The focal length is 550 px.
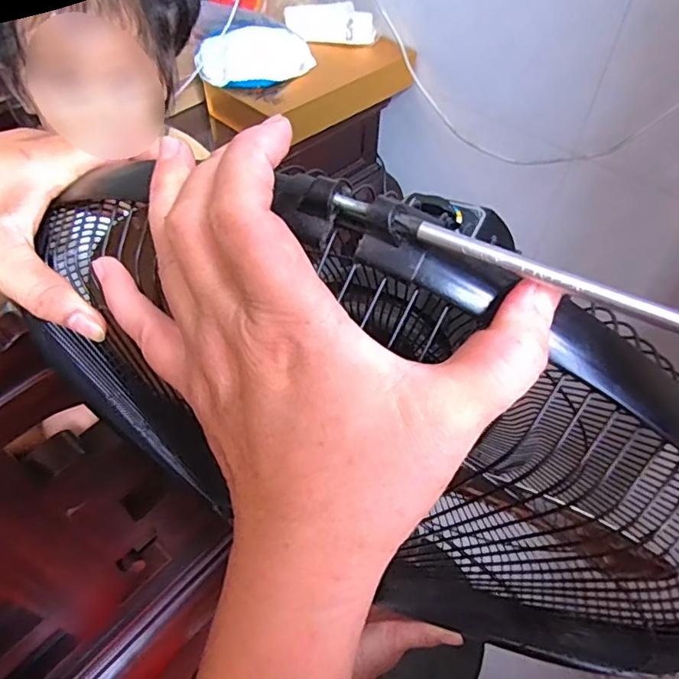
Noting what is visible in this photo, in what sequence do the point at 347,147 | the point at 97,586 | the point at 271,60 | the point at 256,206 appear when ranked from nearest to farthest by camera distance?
the point at 256,206 → the point at 97,586 → the point at 271,60 → the point at 347,147

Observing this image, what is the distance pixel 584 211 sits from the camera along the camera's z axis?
1.131 meters

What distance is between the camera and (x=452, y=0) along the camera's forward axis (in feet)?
3.479

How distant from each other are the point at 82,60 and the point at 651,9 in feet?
2.750

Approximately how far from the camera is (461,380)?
160mm

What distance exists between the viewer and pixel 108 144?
543 millimetres

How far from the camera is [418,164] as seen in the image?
50.30 inches

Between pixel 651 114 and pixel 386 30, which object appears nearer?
pixel 651 114

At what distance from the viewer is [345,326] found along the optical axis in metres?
0.165

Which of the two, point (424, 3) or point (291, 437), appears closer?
point (291, 437)

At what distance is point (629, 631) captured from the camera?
31.4 cm

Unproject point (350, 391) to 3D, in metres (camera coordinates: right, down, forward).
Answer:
(0.003, 0.015, 0.160)

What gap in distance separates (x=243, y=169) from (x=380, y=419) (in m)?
0.082

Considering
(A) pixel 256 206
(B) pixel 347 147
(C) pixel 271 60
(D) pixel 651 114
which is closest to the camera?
(A) pixel 256 206

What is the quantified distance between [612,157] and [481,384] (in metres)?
1.038

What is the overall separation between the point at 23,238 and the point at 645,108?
39.85 inches

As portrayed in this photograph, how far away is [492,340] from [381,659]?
1.306 ft

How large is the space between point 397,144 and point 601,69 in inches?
17.94

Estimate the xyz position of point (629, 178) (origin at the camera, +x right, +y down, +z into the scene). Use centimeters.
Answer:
(54.3, -30.1, 102.1)

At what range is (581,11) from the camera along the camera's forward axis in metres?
0.922

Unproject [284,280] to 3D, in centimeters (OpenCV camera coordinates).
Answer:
(-1.6, -1.7, 15.8)

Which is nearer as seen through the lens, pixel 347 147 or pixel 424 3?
pixel 424 3

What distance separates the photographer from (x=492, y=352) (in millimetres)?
160
